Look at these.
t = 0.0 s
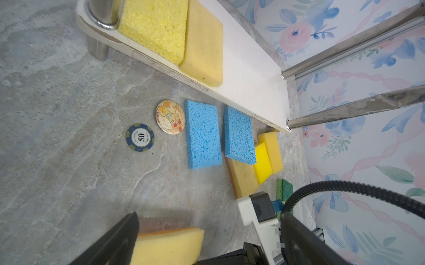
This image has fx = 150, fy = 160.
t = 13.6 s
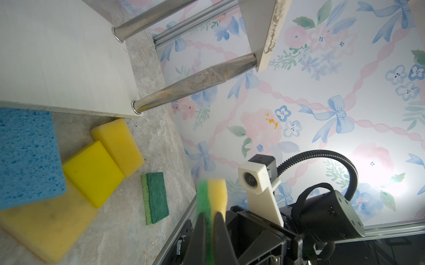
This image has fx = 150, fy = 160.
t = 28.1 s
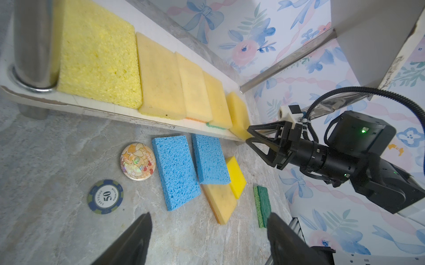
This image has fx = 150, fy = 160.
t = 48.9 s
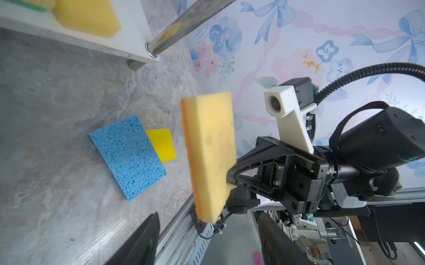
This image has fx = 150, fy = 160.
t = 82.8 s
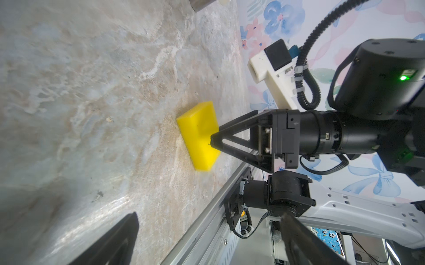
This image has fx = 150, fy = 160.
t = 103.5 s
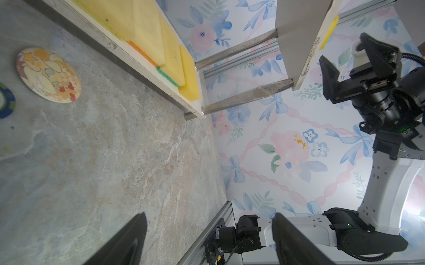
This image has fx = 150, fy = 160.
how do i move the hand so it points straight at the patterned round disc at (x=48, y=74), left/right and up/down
It needs 7.0 inches left and 2.8 inches up.
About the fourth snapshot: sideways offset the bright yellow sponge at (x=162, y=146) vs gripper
3.9 inches left to line up with the bright yellow sponge at (x=162, y=146).
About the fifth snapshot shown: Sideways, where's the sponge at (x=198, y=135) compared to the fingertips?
Roughly 0.5 inches left for the sponge at (x=198, y=135).
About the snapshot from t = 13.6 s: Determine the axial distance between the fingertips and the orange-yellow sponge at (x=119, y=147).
About 8.3 inches along the axis.
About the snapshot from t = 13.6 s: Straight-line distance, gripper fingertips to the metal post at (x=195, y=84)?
About 10.0 inches from the metal post at (x=195, y=84).
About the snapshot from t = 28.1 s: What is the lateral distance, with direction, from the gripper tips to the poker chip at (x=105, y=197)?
5.3 inches left, more or less.
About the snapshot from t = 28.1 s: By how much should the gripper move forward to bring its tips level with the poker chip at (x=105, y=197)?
About 3.2 inches, forward only.
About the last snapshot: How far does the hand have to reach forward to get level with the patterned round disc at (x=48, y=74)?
Around 4.7 inches to go.
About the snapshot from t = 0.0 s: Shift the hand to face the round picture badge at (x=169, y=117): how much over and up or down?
2.5 inches left and 0.0 inches up should do it.
